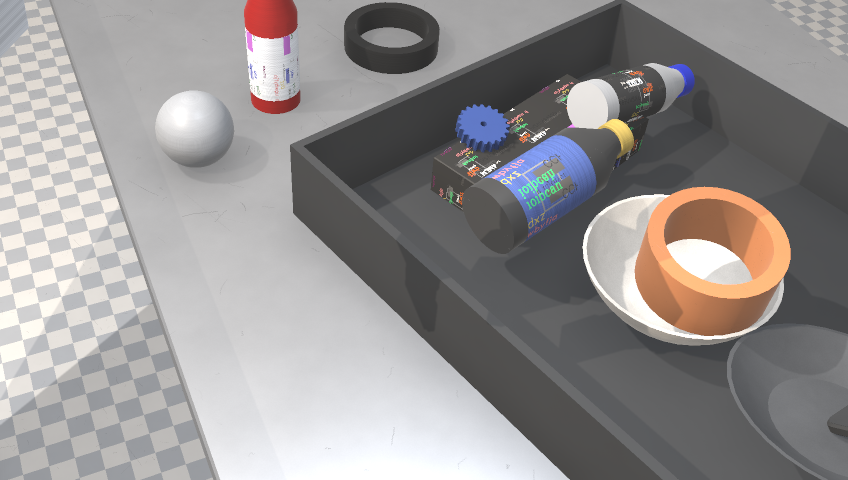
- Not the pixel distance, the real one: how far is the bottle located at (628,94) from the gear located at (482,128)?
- 12.7 cm
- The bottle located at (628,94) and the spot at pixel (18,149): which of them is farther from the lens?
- The spot at pixel (18,149)
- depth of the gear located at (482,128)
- 79.6 cm
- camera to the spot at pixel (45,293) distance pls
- 185.4 cm
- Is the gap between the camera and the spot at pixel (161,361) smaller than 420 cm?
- Yes
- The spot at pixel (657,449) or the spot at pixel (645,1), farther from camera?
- The spot at pixel (645,1)
